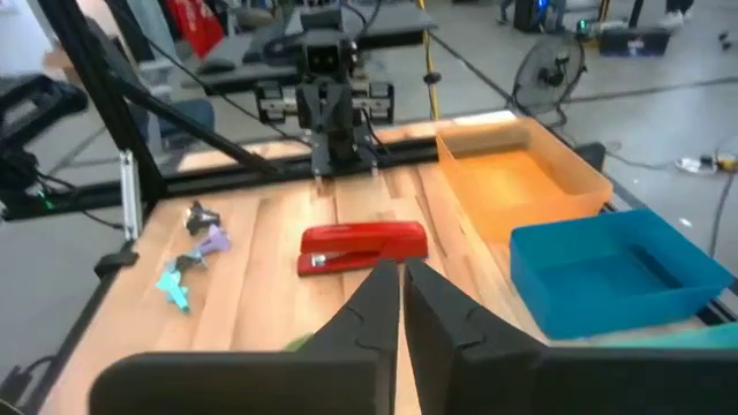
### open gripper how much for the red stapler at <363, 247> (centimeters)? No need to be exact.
Somewhere near 6 cm.

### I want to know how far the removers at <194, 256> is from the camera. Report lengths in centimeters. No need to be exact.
Somewhere near 55 cm.

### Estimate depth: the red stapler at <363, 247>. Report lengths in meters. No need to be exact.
Looks like 0.50 m.

